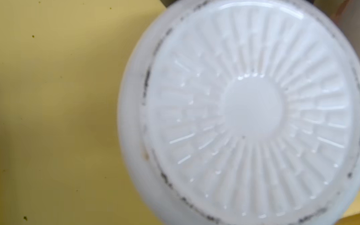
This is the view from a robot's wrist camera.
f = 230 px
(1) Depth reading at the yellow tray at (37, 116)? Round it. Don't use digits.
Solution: sixteen centimetres
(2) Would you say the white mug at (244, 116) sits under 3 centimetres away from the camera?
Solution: no
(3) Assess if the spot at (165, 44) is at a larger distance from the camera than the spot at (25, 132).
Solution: no
